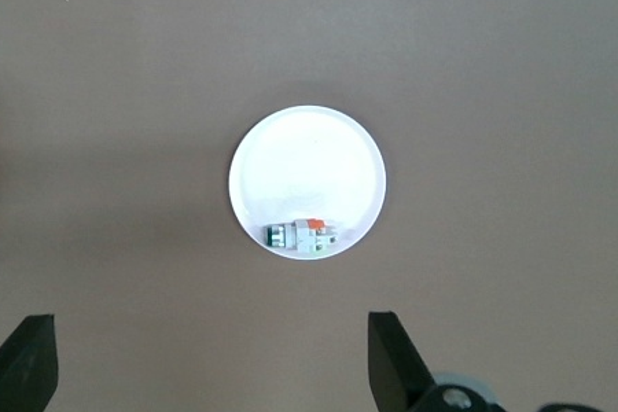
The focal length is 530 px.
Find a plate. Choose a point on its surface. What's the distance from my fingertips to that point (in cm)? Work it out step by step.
Where the fingertips would meet: at (212, 323), depth ≈ 16.4 cm
Plate: at (306, 162), depth ≈ 64.1 cm
Forward = object depth − fingertip depth = 64.1 − 16.4 = 47.7 cm
Right of the fingertips ≈ 8.3 cm
Down from the fingertips ≈ -2.0 cm
Total distance = √(forward² + right² + down²) = √(47.7² + 8.3² + (-2.0)²) = 48.5 cm
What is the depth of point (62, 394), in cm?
67.6
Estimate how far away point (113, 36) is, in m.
0.629
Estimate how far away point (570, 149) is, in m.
0.638
